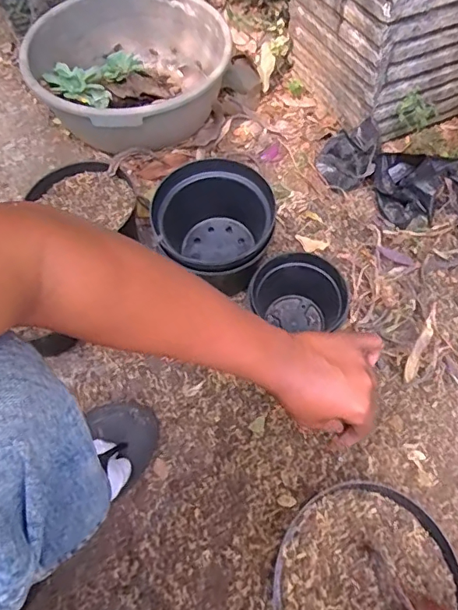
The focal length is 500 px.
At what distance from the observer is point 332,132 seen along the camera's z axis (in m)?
0.939

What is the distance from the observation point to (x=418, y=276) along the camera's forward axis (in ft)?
2.656

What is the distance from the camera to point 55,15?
3.078ft

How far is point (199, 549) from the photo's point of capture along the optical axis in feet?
2.078

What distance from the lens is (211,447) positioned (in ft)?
2.343

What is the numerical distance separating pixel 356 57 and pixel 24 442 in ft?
2.709

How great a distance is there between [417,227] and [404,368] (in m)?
0.267

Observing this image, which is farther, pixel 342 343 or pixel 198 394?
pixel 198 394

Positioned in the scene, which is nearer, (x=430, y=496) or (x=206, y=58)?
(x=430, y=496)

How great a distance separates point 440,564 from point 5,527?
0.415 m

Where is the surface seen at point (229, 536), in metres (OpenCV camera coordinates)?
(0.001, 0.257, 0.615)

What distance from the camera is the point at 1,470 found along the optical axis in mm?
247

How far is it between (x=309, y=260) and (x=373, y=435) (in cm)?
24.6

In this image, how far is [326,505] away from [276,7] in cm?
114.8

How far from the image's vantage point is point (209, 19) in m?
0.953

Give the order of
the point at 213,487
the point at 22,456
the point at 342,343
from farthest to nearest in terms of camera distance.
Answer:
1. the point at 213,487
2. the point at 342,343
3. the point at 22,456

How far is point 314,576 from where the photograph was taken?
0.503 m

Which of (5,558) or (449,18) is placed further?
(449,18)

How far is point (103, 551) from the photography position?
26.27 inches

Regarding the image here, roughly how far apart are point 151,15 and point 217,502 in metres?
0.920

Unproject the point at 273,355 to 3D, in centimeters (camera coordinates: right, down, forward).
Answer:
(3.8, 4.1, 43.4)

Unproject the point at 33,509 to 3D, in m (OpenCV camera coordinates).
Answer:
(-0.101, 0.104, 0.284)

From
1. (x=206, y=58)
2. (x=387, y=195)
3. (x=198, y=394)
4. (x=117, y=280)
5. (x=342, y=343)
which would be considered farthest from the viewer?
(x=206, y=58)
